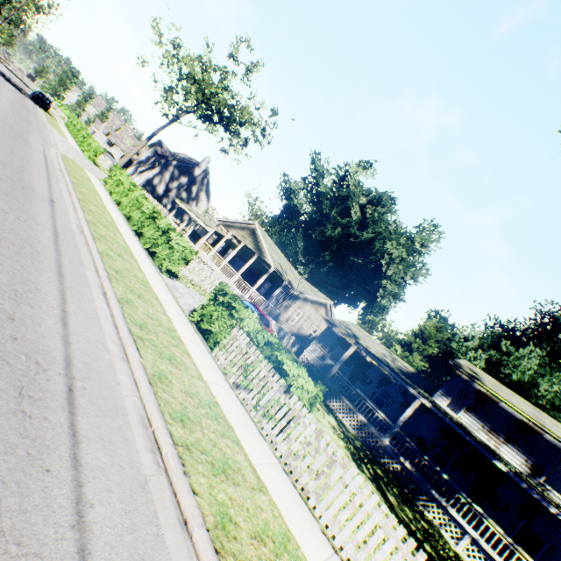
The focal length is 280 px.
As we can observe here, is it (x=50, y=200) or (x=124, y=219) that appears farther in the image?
(x=124, y=219)

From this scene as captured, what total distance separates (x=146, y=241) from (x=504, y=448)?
24.5 metres

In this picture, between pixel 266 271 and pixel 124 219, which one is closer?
pixel 124 219

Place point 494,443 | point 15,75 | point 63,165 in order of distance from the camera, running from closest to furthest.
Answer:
point 63,165
point 494,443
point 15,75

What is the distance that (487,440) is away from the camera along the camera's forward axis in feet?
59.2

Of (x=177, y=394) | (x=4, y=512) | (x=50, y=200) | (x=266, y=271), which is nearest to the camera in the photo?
(x=4, y=512)

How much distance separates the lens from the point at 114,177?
20.6 metres

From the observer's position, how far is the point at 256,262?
98.4 feet

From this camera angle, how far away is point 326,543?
16.8 feet

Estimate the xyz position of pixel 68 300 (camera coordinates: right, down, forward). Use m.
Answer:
(-4.04, 0.38, 5.36)

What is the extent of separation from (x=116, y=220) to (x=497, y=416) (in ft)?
84.8

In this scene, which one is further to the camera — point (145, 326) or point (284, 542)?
point (145, 326)

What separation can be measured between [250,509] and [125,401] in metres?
2.51

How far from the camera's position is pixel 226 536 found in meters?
3.53

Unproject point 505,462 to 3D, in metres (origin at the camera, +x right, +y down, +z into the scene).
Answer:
(11.77, 9.52, 14.68)

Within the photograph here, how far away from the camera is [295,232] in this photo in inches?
2579

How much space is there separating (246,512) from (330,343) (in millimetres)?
22396

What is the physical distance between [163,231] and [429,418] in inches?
839

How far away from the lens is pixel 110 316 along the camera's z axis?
611 centimetres

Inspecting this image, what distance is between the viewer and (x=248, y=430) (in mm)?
6398

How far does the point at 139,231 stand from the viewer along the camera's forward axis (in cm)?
1496

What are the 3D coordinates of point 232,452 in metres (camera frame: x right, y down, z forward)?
(-0.88, 3.18, 5.17)

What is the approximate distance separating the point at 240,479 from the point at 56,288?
191 inches
